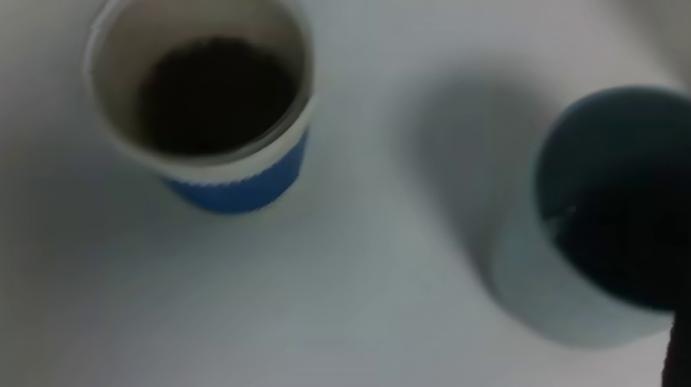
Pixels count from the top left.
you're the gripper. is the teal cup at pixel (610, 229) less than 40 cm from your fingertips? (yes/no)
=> Yes
